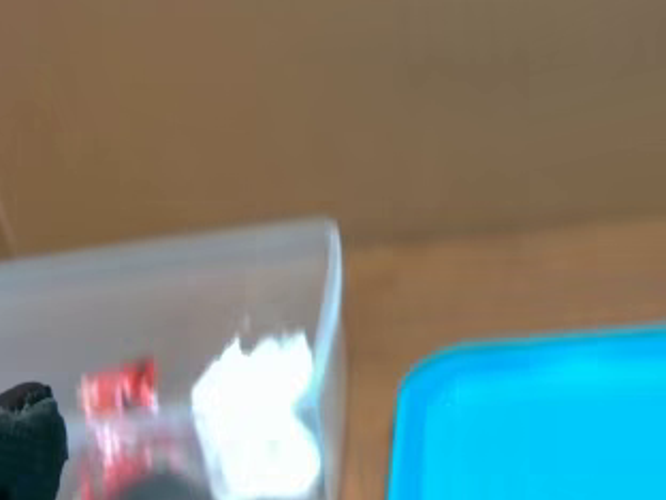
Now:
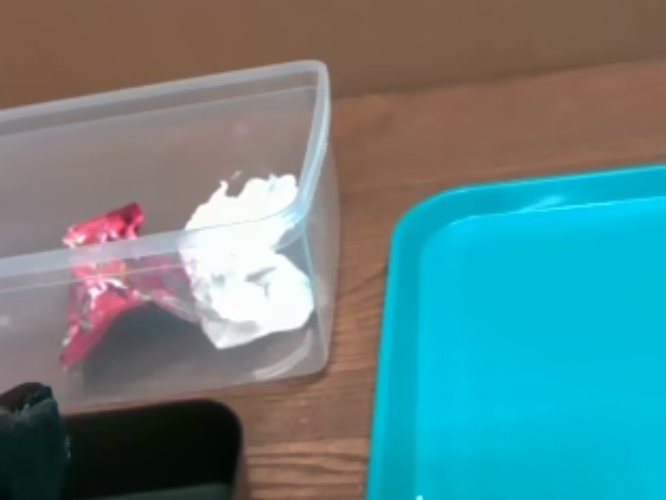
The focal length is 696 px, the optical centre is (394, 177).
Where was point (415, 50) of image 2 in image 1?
[420, 205]
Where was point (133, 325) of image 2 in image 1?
[144, 495]
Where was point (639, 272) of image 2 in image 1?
[638, 441]
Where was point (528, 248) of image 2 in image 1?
[530, 413]
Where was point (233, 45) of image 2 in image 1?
[247, 197]
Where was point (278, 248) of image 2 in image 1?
[291, 420]
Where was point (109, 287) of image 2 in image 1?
[123, 449]
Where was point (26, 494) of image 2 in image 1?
on the gripper
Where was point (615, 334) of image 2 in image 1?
out of view
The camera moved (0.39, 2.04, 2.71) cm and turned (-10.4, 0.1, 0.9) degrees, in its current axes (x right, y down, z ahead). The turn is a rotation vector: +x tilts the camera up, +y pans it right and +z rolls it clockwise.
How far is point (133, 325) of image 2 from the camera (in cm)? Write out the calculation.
In image 1: (144, 495)
Lens distortion: small
With the camera's turn undone = (144, 495) rotated by (10.4, -0.1, -0.9) degrees = (162, 356)
Disparity in y = 356 - 325 = 31 px
Pixels from centre = 356 - 177 = 179 px
Depth = (focal length × move down - pixels from centre × move ahead) / disparity = (696 × 2.04 - 179 × 2.71) / 31 = (1419.84 - 485.09) / 31 = 934.75 / 31 = 30.2 cm
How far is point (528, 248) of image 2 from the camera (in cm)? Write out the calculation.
In image 1: (530, 413)
Lens distortion: small
With the camera's turn undone = (530, 413) rotated by (10.4, -0.1, -0.9) degrees = (526, 277)
Disparity in y = 277 - 248 = 29 px
Pixels from centre = 277 - 177 = 100 px
Depth = (focal length × move down - pixels from centre × move ahead) / disparity = (696 × 2.04 - 100 × 2.71) / 29 = (1419.84 - 271) / 29 = 1148.84 / 29 = 39.6 cm
